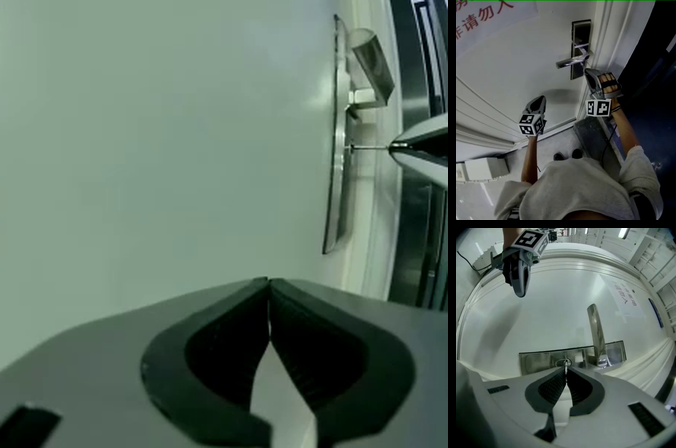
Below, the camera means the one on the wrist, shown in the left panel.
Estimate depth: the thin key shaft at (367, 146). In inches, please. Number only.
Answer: 9.8
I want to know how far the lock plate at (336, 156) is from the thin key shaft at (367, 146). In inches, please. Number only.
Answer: 2.6
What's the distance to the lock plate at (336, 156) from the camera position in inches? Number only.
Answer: 9.2
